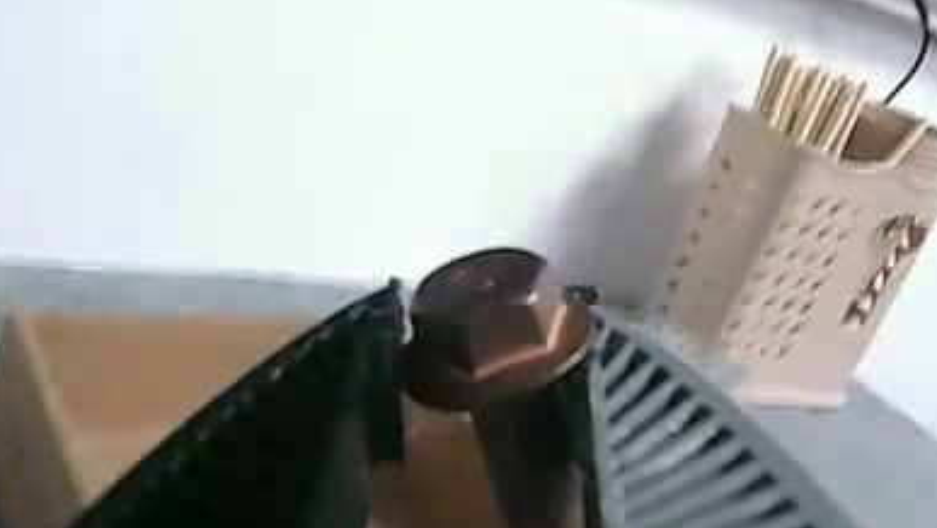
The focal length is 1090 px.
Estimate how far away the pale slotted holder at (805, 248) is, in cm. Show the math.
Real size ≈ 13.8 cm
Edge pixels: (696, 186), (896, 291)
Size in pixels = sqrt((896 - 696)^2 + (291 - 186)^2) = 226 px
Depth = focal length * real size / size in pixels = 1090 * 13.8 / 226 = 66.6 cm
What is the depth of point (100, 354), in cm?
37.8
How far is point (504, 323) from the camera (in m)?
0.11
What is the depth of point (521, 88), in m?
0.60
